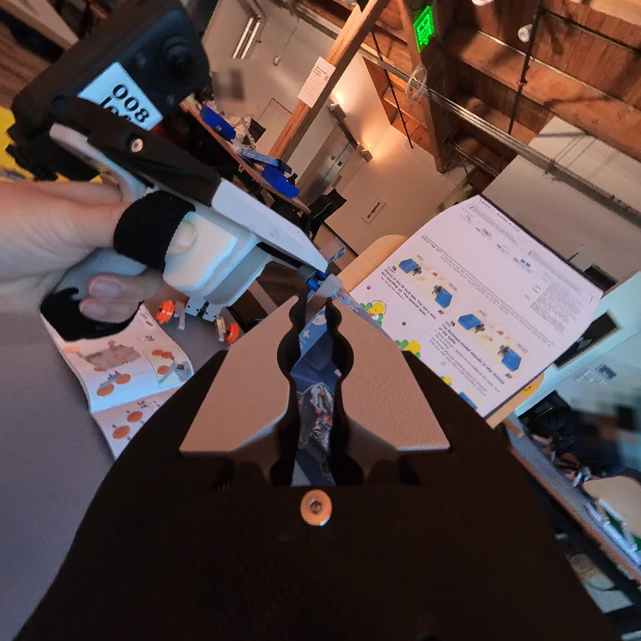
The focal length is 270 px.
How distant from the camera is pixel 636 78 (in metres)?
2.501

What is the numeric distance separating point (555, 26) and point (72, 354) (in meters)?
4.564

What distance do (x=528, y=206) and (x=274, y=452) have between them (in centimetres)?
487.1

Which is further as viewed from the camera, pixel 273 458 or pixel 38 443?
pixel 38 443

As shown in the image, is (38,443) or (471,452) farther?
(38,443)

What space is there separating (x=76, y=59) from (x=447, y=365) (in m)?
0.478

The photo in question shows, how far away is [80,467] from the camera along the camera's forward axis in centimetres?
24.9

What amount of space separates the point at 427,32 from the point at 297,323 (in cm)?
468.9

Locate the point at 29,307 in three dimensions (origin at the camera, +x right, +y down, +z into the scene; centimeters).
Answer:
(-15.7, -0.7, 14.5)

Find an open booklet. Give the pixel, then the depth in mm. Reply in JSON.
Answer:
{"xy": [121, 374], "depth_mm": 316}

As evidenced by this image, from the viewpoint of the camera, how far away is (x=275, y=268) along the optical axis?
295.6 cm

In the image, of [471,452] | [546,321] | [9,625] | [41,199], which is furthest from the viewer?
[546,321]

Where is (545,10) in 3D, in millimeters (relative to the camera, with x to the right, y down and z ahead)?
(2152, -2974, 2577)

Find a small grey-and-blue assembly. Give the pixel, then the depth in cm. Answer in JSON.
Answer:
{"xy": [321, 282], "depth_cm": 15.5}

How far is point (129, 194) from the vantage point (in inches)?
5.61

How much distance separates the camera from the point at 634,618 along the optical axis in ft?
4.668

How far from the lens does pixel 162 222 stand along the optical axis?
0.123m

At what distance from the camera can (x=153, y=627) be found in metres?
0.038

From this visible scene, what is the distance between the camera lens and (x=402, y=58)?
173.89 inches
